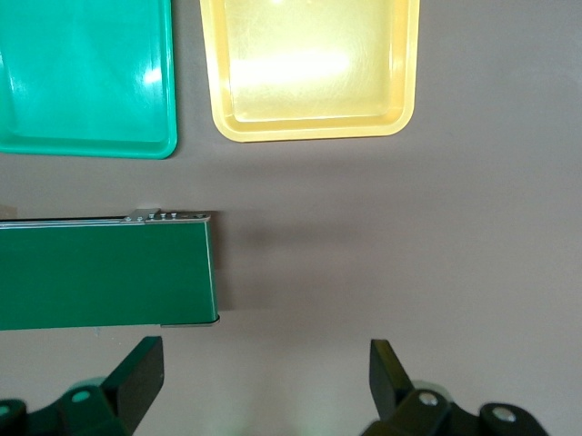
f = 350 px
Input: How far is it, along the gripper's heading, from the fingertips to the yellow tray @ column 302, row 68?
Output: 0.331 metres
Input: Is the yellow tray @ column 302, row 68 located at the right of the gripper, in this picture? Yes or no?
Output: yes
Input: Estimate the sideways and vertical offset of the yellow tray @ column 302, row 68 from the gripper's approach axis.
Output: 0.026 metres right; 0.224 metres up
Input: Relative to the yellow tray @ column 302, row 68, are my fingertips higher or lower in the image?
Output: lower
